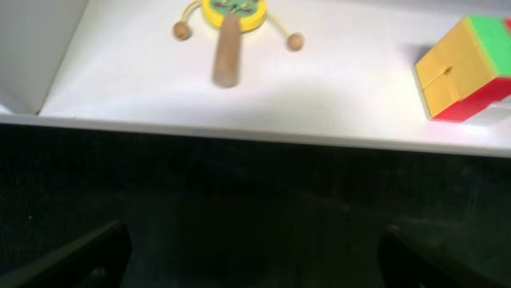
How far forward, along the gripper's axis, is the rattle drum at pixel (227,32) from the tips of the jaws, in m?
0.130
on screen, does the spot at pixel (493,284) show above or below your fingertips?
Below.
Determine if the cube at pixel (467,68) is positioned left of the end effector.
No.
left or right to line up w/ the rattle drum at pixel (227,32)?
left
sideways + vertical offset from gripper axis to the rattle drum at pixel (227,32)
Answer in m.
left by 0.022, up by 0.057
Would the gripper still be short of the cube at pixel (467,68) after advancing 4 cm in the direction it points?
Yes.
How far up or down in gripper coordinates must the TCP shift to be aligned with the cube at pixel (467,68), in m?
up by 0.041
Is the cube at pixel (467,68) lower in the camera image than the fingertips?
No.
